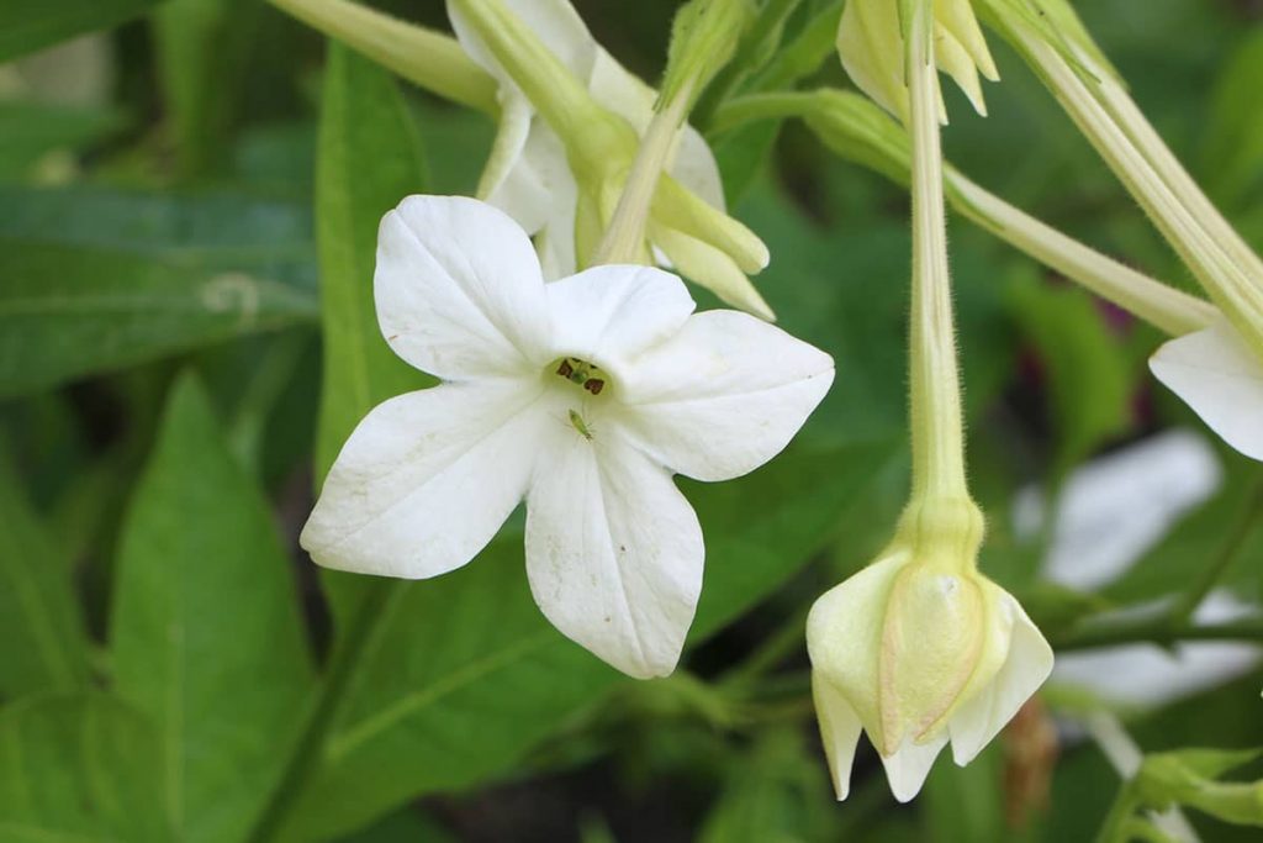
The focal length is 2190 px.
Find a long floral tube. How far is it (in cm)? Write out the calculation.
Pixel: (972, 204)
Edges: (741, 98), (1204, 325)
Span in pixels = sqrt((1204 - 741)^2 + (325 - 98)^2) = 516 px
Physical span ≈ 5.9 cm
Depth = focal length * physical span / span in pixels = 2190 * 5.9 / 516 = 25.0 cm
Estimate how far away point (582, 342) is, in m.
0.212
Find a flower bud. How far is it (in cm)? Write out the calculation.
Pixel: (921, 657)
Edges: (838, 796), (979, 533)
Span in pixels = sqrt((979 - 838)^2 + (796 - 533)^2) = 298 px
Physical span ≈ 3.0 cm
Depth = focal length * physical span / span in pixels = 2190 * 3.0 / 298 = 22.0 cm
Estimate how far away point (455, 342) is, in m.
0.218
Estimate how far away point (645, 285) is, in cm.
21.2
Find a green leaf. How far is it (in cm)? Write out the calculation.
Pixel: (350, 238)
Edges: (320, 477), (365, 59)
Span in pixels = sqrt((365 - 320)^2 + (477 - 59)^2) = 420 px
Physical span ≈ 5.3 cm
Depth = focal length * physical span / span in pixels = 2190 * 5.3 / 420 = 27.6 cm
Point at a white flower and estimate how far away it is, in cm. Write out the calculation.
Pixel: (556, 427)
Edges: (385, 336), (765, 462)
Span in pixels = sqrt((765 - 385)^2 + (462 - 336)^2) = 400 px
Physical span ≈ 3.9 cm
Depth = focal length * physical span / span in pixels = 2190 * 3.9 / 400 = 21.4 cm
